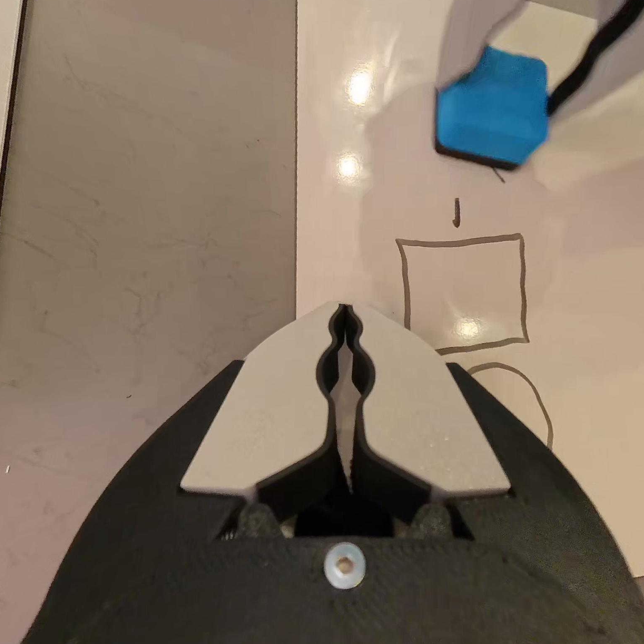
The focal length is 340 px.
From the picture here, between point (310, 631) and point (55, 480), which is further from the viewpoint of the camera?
point (55, 480)

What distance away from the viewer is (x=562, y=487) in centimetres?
5.9

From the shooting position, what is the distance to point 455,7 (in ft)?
0.450

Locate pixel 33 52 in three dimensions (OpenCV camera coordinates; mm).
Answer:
(-117, -110, 152)

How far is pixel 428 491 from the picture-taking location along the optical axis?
6.0cm

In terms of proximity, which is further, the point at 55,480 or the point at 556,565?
the point at 55,480

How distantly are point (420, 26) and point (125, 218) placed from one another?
0.187 metres

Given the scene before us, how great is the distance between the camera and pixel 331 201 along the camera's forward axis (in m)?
0.159

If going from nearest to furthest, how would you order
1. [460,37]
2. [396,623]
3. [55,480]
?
[396,623]
[55,480]
[460,37]

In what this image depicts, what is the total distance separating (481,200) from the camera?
6.78 inches

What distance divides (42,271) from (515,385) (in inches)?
8.01

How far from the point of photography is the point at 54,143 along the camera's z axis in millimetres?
146

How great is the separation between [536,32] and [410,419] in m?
0.263

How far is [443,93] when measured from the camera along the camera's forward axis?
0.546ft

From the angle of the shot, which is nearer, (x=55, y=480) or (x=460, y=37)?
(x=55, y=480)

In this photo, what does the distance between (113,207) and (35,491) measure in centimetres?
10.7

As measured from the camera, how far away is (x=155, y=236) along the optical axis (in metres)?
0.144

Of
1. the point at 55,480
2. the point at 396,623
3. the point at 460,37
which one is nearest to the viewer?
the point at 396,623

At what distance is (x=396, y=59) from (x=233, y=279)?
14.9 centimetres

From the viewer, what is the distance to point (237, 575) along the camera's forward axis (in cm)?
4.7

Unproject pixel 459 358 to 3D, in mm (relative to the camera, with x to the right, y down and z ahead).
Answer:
(65, 18, 152)

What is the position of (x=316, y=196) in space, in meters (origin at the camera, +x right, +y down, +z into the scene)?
(-0.002, -0.057, 0.159)

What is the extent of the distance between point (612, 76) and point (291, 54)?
145mm
